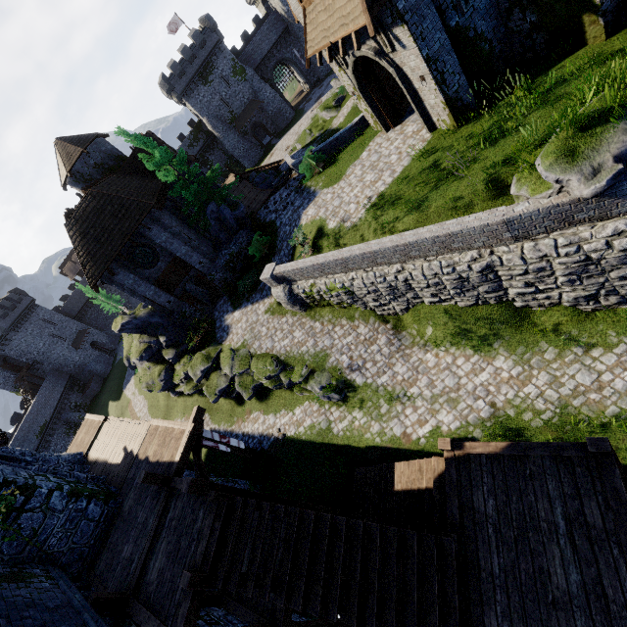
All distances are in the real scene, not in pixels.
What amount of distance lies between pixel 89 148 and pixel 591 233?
1390 inches

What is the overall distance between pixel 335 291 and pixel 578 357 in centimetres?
924

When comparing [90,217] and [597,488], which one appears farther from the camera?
[90,217]

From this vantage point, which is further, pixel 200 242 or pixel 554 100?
pixel 200 242

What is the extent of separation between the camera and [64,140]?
27781 mm

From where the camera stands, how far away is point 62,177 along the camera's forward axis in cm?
2831

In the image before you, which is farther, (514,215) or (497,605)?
(514,215)

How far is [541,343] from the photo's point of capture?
10.4m

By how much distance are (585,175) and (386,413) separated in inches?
388

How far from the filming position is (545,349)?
33.8ft

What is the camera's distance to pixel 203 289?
27.5 metres

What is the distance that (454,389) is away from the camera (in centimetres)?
1169

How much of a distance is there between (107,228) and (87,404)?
1620 inches

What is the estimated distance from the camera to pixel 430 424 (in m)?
11.5

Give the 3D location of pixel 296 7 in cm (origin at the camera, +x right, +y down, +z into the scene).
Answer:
(-71, -1273, 1303)

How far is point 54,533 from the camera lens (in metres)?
10.8

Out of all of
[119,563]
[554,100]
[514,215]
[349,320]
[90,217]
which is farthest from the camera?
[90,217]

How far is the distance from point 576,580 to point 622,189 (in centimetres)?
792

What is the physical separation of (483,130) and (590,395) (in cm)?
904

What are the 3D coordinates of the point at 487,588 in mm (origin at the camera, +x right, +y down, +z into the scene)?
(3441, 5437, 6203)

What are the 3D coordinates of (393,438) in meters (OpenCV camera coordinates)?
(3.12, 4.88, 12.25)

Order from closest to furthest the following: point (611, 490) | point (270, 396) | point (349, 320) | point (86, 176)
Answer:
point (611, 490)
point (349, 320)
point (270, 396)
point (86, 176)

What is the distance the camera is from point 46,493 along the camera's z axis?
429 inches
